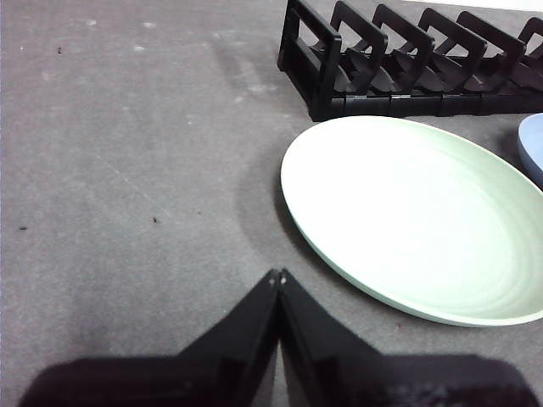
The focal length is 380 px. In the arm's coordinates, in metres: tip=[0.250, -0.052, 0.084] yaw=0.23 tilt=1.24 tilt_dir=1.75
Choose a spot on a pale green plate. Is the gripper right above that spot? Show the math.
Pale green plate: pixel (421, 216)
Where the gripper would land: (253, 384)
Offset right in the image ≈ 0.116 m
Offset up in the image ≈ 0.127 m
Image right, in the arm's axes = (cos(yaw), sin(yaw)) = (cos(0.23), sin(0.23)) = (0.974, 0.228)
Image up, in the arm's axes = (-sin(yaw), cos(yaw)) = (-0.228, 0.974)
Move = offset right · image right + offset up · image up = 0.116 · (0.974, 0.228) + 0.127 · (-0.228, 0.974) = (0.084, 0.150) m
Target = tip + move = (0.250, -0.052) + (0.084, 0.150) = (0.334, 0.098) m
Length of the move = √(0.084² + 0.150²) = 0.172 m
Lined up (within 0.02 m)? 0.172 ≥ 0.02, so no
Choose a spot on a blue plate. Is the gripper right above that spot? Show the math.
Blue plate: pixel (530, 129)
Where the gripper would land: (253, 384)
Offset right in the image ≈ 0.259 m
Offset up in the image ≈ 0.256 m
Image right, in the arm's axes = (cos(yaw), sin(yaw)) = (cos(0.23), sin(0.23)) = (0.974, 0.228)
Image up, in the arm's axes = (-sin(yaw), cos(yaw)) = (-0.228, 0.974)
Move = offset right · image right + offset up · image up = 0.259 · (0.974, 0.228) + 0.256 · (-0.228, 0.974) = (0.194, 0.308) m
Target = tip + move = (0.250, -0.052) + (0.194, 0.308) = (0.444, 0.256) m
Length of the move = √(0.194² + 0.308²) = 0.364 m
Lined up (within 0.02 m)? 0.364 ≥ 0.02, so no
